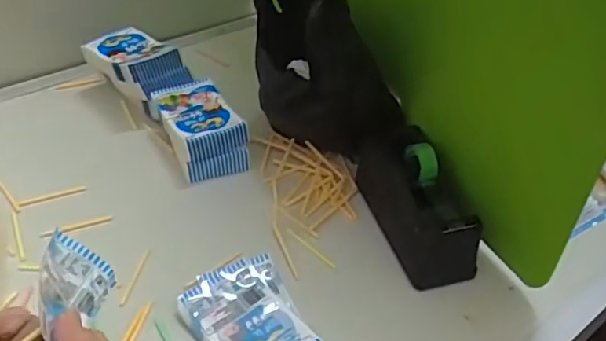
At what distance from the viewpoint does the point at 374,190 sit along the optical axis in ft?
1.819

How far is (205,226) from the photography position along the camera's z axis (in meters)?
0.552

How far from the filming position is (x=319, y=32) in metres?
0.473

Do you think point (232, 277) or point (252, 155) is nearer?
point (232, 277)

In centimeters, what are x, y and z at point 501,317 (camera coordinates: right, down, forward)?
(16.8, 12.4, 48.7)

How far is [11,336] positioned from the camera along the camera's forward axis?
1.202 feet

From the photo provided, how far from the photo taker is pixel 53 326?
1.169ft

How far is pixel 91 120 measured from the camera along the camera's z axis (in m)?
0.671

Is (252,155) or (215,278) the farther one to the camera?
(252,155)

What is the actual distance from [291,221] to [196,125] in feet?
0.480

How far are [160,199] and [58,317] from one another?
0.226 metres

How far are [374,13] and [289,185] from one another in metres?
0.198

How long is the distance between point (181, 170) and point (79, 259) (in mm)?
218

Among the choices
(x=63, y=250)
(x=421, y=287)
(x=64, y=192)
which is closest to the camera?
(x=63, y=250)

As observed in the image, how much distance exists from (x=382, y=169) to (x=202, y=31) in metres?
0.445

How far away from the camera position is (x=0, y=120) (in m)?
0.652

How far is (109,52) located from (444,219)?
0.425 metres

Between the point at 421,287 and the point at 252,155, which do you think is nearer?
the point at 421,287

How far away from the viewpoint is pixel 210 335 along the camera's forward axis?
450 mm

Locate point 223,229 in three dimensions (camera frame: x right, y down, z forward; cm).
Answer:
(-7.6, 5.6, 55.0)

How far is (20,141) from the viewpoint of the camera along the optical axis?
63.5 centimetres

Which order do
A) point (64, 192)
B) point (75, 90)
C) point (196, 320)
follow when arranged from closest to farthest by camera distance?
1. point (196, 320)
2. point (64, 192)
3. point (75, 90)

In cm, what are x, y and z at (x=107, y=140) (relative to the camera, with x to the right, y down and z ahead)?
(-22.1, -3.4, 65.0)
